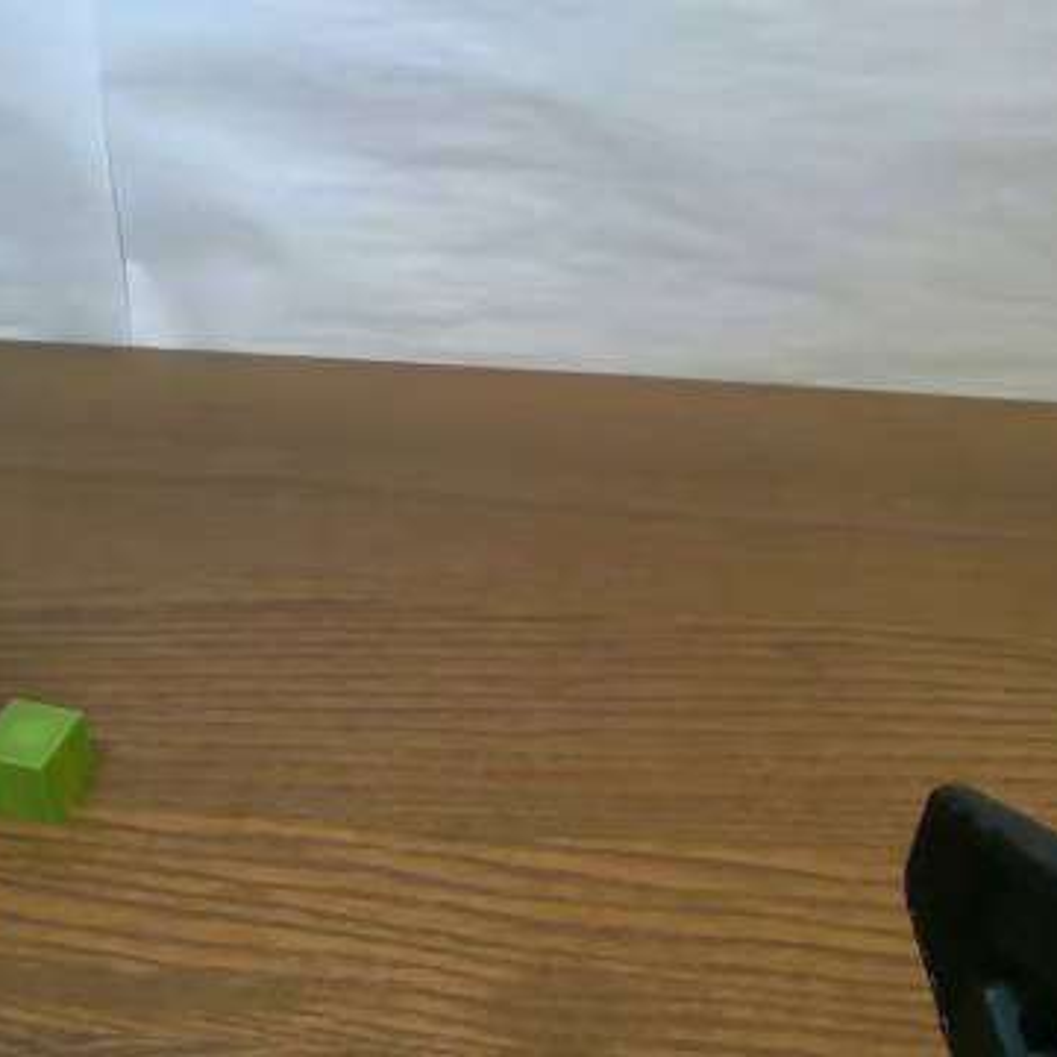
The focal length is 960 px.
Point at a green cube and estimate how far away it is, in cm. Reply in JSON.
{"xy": [30, 756], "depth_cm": 29.8}
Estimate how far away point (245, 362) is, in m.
0.62
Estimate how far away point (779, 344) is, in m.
0.61
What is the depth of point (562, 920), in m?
0.29
